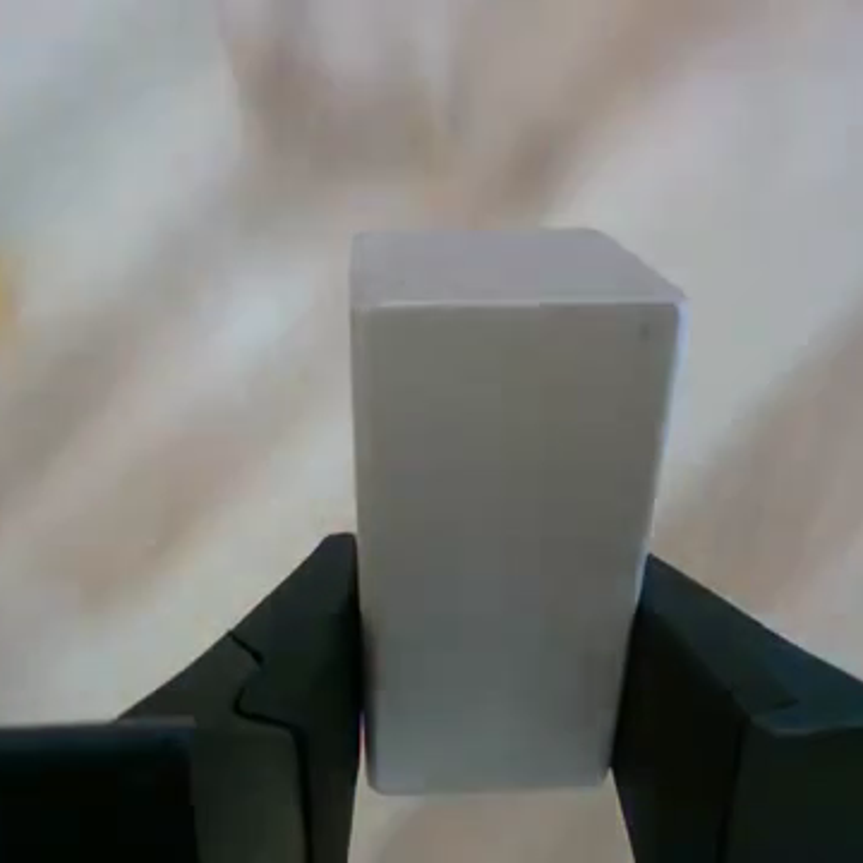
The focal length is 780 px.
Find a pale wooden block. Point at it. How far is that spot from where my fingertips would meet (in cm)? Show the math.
Where the fingertips would meet: at (465, 575), depth: about 11.0 cm
Pale wooden block: at (516, 322), depth: about 6.8 cm
Forward = object depth - fingertip depth = 6.8 - 11.0 = -4.2 cm
Right of the fingertips: about 0.1 cm
Down from the fingertips: about -2.9 cm
Total distance = sqrt(forward^2 + right^2 + down^2) = sqrt((-4.2)^2 + 0.1^2 + (-2.9)^2) = 5.1 cm
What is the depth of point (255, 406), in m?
0.23
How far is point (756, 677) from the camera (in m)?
0.07
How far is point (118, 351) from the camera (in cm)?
23.0
